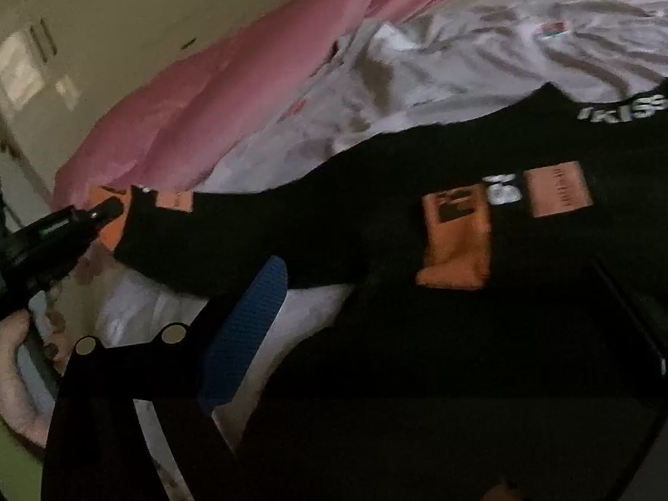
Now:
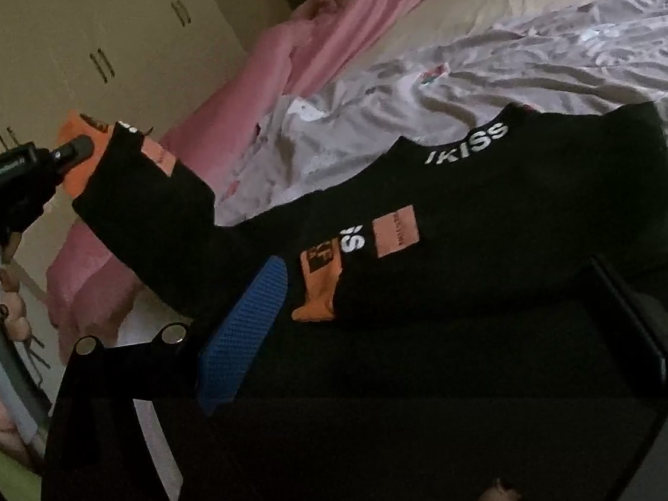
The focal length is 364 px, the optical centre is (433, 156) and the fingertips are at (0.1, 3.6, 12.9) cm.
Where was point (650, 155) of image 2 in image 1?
out of view
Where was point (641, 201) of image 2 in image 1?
out of view
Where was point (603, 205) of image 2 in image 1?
out of view
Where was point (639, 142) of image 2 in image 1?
out of view
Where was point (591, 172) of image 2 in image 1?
out of view
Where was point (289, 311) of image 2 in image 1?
[412, 271]
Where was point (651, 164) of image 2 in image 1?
out of view
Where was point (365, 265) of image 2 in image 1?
[519, 224]
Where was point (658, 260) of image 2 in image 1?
out of view
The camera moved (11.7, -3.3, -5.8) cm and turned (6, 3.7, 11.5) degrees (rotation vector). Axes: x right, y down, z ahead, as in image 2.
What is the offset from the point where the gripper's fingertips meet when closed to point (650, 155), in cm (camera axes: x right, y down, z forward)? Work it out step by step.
Same point in image 1: out of view, so can't triangulate
Estimated depth ≈ 25.0 cm
Right of the camera ≈ 17.1 cm
Down from the camera ≈ -0.1 cm
Offset = (right, down, depth) - fingertips = (17.1, -0.1, 25.0) - (0.1, 3.6, 12.9) = (17.0, -3.7, 12.1) cm
Is that point where the fingertips would close? no
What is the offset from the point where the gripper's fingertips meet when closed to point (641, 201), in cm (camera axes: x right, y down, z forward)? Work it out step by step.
Same point in image 1: out of view, so can't triangulate
Estimated depth ≈ 22.9 cm
Right of the camera ≈ 14.9 cm
Down from the camera ≈ 3.2 cm
Offset = (right, down, depth) - fingertips = (14.9, 3.2, 22.9) - (0.1, 3.6, 12.9) = (14.8, -0.4, 10.0) cm
Is that point where the fingertips would close? no
